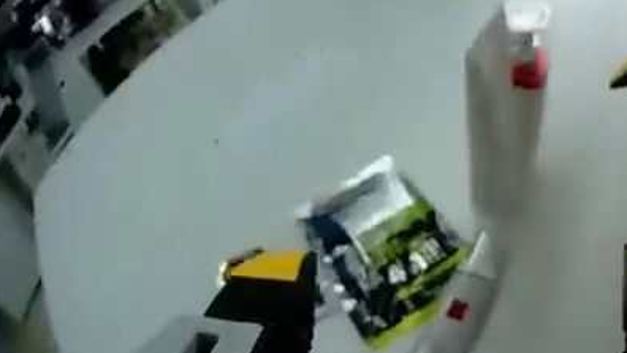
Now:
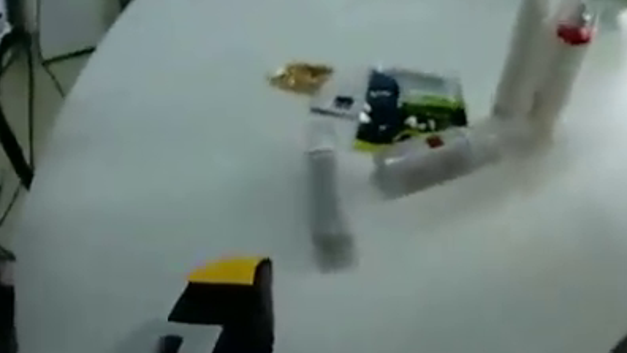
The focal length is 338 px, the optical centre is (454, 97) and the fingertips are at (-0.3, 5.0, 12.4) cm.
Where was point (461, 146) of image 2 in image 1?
[482, 290]
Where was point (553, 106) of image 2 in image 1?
[532, 152]
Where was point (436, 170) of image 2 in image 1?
[476, 329]
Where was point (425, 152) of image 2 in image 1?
[455, 329]
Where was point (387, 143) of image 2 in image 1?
[395, 321]
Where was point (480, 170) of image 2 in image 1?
[507, 281]
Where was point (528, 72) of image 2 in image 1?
[503, 152]
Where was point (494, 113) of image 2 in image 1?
[476, 207]
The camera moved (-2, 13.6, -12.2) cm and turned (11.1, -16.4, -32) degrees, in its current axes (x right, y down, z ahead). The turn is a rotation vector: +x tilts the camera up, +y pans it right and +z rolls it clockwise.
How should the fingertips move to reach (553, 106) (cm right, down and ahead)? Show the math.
Same point in image 1: (532, 152)
Lens distortion: small
Without the rotation = (532, 152) rotated by (-11.1, 16.4, 32) degrees = (578, 298)
Disparity in y = 298 − 106 = 192 px
Pixels from centre = 298 − 97 = 201 px
Depth = (focal length × move down − pixels from centre × move ahead) ÷ disparity = (338 × 13.6 − 201 × (-12.2)) ÷ 192 = (4596.8 − (-2452.2)) ÷ 192 = 7049 ÷ 192 = 36.7 cm
Right of the camera ≈ 11.1 cm
Down from the camera ≈ 1.1 cm
From the fingertips = (right, down, depth) − fingertips = (11.1, 1.1, 36.7) − (-0.3, 5.0, 12.4) = (11.4, -3.9, 24.3) cm
Between the fingers? no
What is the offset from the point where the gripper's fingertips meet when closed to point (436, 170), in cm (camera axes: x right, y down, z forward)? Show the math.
Same point in image 1: (476, 329)
Lens distortion: too large to triangulate
Depth ≈ 29.2 cm
Right of the camera = (x − centre x) × depth ÷ focal length = (436 − 454) × 29.2 ÷ 338 = -1.6 cm
Down from the camera = (y − centre y) × depth ÷ focal length = (170 − 97) × 29.2 ÷ 338 = 6.3 cm
From the fingertips = (right, down, depth) − fingertips = (-1.6, 6.3, 29.2) − (-0.3, 5.0, 12.4) = (-1.3, 1.3, 16.8) cm
Between the fingers? no
